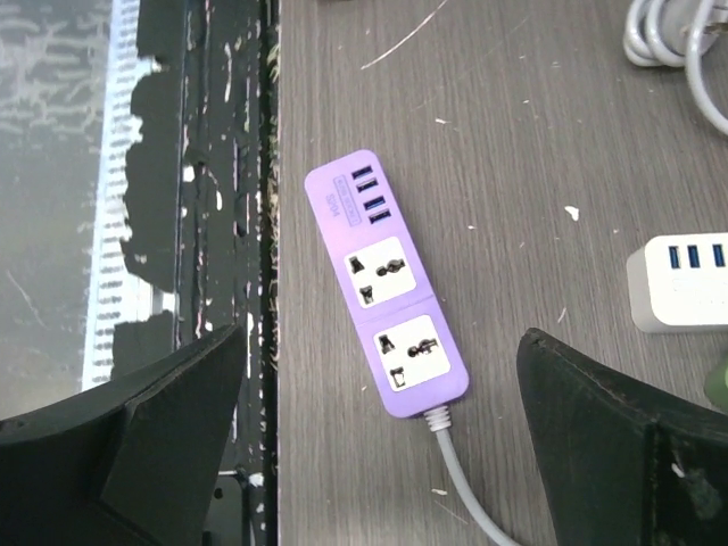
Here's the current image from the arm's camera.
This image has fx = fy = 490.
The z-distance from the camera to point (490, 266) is 30.0 cm.
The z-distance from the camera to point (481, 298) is 29.6 cm.
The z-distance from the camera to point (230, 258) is 33.6 cm.
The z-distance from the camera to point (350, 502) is 28.3 cm.
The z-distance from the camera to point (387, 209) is 29.1 cm.
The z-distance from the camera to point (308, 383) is 30.5 cm.
